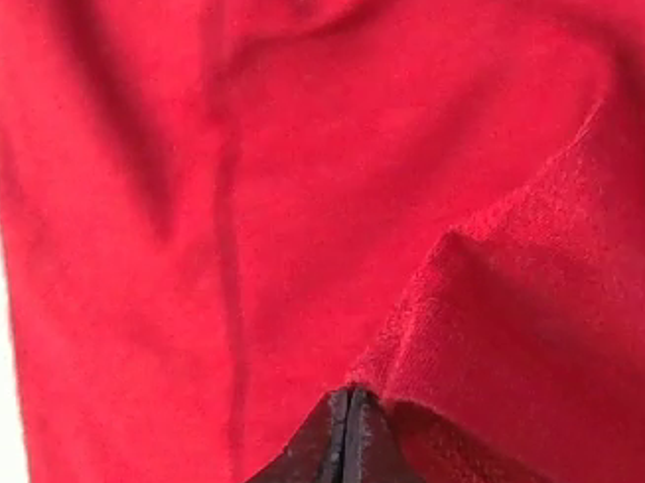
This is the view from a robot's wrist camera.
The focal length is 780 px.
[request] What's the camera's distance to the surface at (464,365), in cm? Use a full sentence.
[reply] From where the picture was taken, the surface at (464,365) is about 14.7cm away.
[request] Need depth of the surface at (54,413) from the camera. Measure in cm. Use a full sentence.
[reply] Relative to the camera, the surface at (54,413) sits at a depth of 25.5cm.
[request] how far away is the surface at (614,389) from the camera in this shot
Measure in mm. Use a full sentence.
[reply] Measured from the camera, the surface at (614,389) is 151mm away.
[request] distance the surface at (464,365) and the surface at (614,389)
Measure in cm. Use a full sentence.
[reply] The estimated distance from the surface at (614,389) to the surface at (464,365) is 3.2cm.
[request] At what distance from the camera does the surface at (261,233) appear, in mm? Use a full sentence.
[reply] The surface at (261,233) appears at a camera distance of 199mm.
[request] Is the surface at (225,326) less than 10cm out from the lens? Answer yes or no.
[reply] No.
